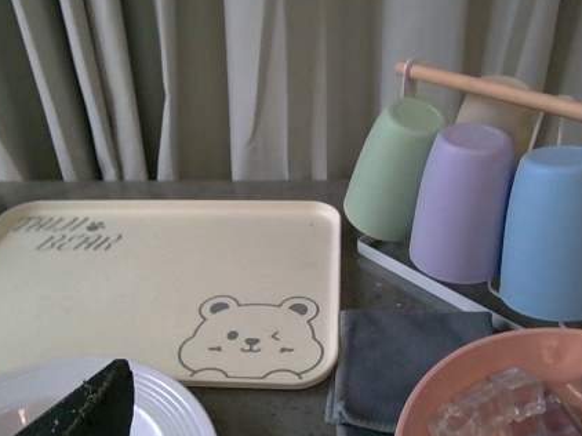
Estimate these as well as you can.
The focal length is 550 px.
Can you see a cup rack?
yep
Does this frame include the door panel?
nope
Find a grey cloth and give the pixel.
(406, 352)
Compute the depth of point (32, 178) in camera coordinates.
75.2 centimetres
